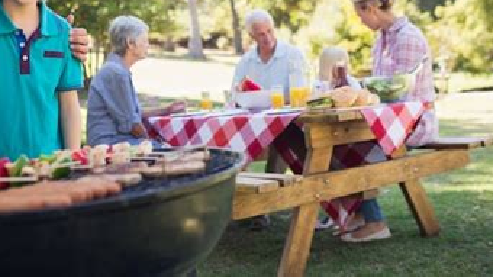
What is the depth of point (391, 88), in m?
4.94
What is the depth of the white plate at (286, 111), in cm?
456.2
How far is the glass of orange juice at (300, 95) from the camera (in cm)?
495.7
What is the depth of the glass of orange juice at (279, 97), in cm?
501.6
